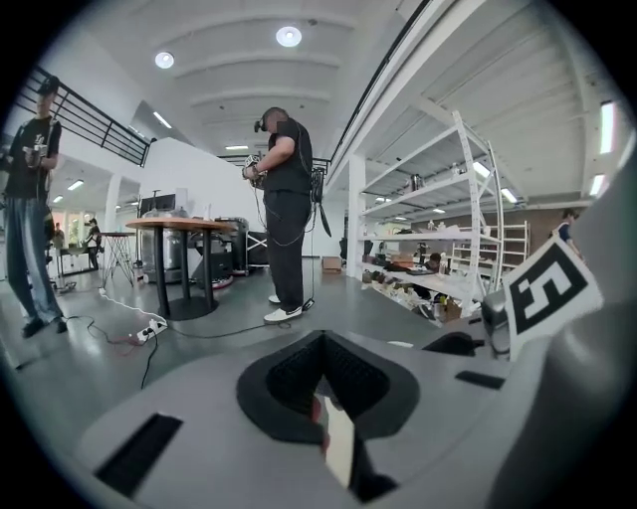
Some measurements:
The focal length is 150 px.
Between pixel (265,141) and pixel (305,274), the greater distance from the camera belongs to pixel (265,141).
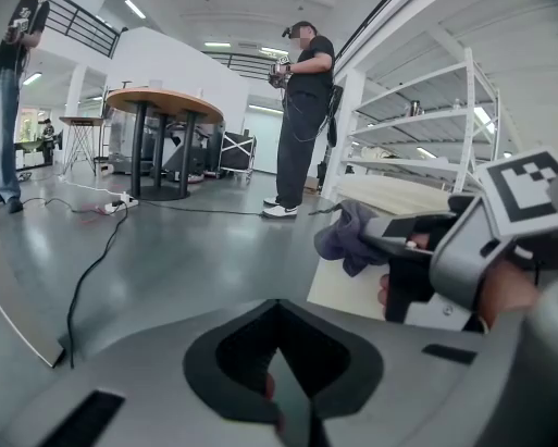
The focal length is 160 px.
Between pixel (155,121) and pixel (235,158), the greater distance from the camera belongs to pixel (235,158).
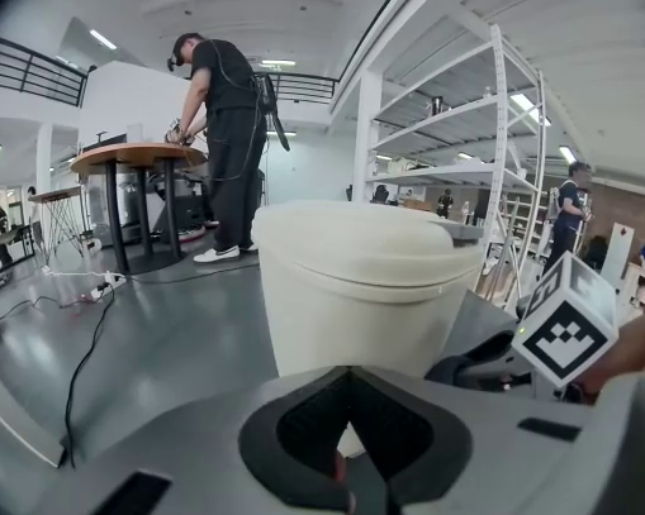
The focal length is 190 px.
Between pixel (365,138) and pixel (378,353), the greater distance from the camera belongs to pixel (365,138).
